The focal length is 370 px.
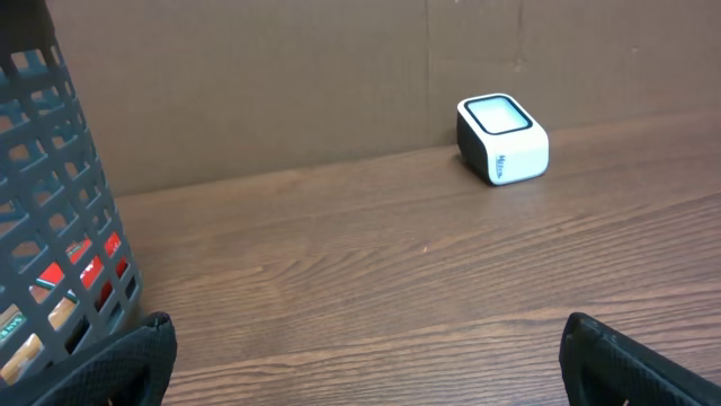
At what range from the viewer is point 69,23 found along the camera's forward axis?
0.49 metres

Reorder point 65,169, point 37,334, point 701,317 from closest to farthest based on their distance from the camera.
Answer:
point 37,334
point 65,169
point 701,317

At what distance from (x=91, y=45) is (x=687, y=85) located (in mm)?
933

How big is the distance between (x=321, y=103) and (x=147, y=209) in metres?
0.31

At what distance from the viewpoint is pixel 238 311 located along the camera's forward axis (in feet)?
1.13

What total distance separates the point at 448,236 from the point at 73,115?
13.78 inches

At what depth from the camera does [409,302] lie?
0.33 meters

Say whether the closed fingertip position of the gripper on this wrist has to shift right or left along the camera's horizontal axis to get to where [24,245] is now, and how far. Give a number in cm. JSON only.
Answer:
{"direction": "left", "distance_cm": 19.1}

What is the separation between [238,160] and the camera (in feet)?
1.98

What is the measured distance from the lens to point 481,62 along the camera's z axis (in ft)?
1.84

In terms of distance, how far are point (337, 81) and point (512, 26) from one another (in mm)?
273

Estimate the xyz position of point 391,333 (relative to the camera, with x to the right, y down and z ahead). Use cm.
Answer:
(2.4, 10.7, 30.4)

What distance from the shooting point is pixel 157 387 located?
0.09 m

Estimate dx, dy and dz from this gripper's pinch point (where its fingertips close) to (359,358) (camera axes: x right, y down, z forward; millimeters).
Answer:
(-1, 87, 192)

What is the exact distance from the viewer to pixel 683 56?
1.931 feet

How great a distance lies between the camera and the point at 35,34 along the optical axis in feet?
0.74

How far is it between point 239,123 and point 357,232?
0.28 meters

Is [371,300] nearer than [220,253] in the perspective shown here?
Yes

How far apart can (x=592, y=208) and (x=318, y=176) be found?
0.38m

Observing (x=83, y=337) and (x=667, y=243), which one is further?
(x=667, y=243)

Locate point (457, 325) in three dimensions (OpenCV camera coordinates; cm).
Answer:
(7.9, 10.0, 30.3)

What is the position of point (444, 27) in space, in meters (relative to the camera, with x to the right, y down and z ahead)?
(0.121, -0.259, 0.533)

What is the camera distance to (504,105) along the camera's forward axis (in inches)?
20.00

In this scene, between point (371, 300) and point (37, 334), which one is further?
point (371, 300)

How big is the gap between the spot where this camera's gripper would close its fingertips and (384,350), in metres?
0.21

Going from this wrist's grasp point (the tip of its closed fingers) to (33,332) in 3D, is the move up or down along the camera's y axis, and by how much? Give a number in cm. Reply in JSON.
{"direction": "down", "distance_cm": 3.8}

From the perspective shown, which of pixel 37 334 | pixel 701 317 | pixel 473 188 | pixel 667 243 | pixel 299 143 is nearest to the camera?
pixel 37 334
